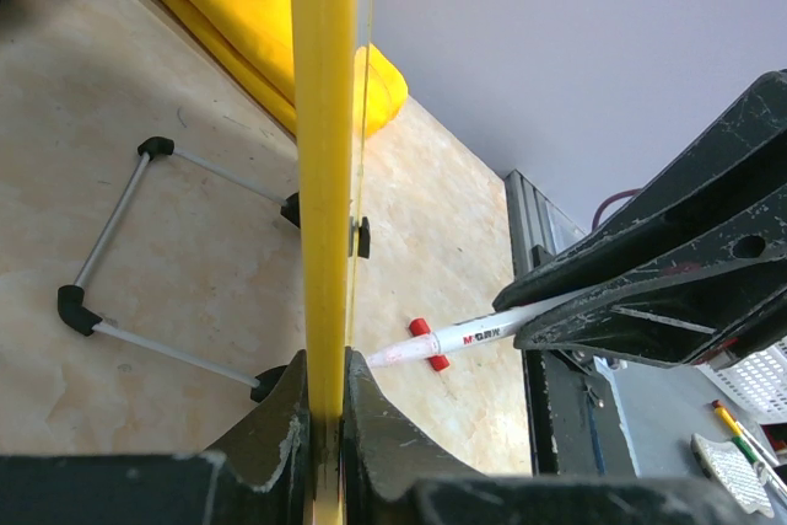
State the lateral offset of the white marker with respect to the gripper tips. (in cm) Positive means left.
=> -6.2
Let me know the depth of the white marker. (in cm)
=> 19.9
